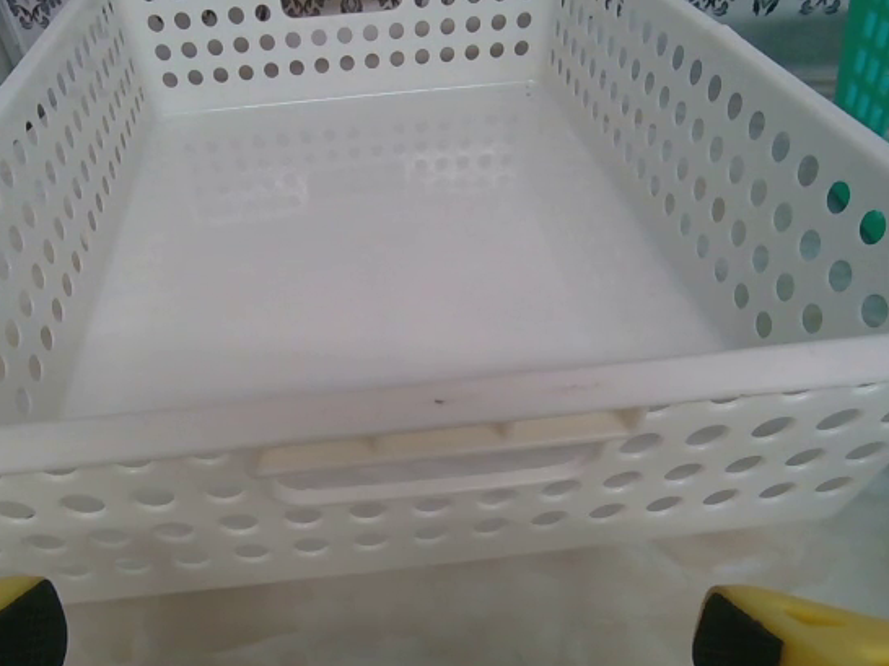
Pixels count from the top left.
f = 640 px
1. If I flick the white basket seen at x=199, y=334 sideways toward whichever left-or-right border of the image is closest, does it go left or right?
left
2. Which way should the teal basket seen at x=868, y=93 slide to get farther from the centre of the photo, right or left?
right
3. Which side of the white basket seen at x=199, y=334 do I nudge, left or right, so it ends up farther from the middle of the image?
right
